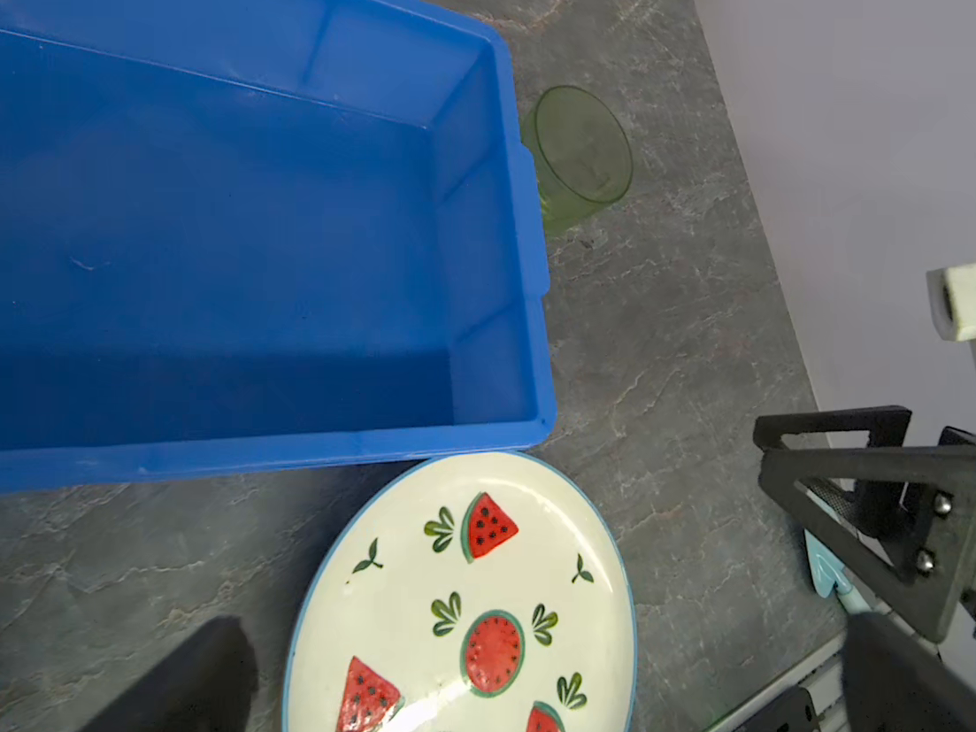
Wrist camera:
Q1. Along the direction of approach, how far does the watermelon-print plate at (460, 666) lie ahead of the tips? Answer in centimetres.
A1. about 14.7 cm

Q2. Left or right: which way must the jaws travel to line up with the watermelon-print plate at (460, 666)?
A2. left

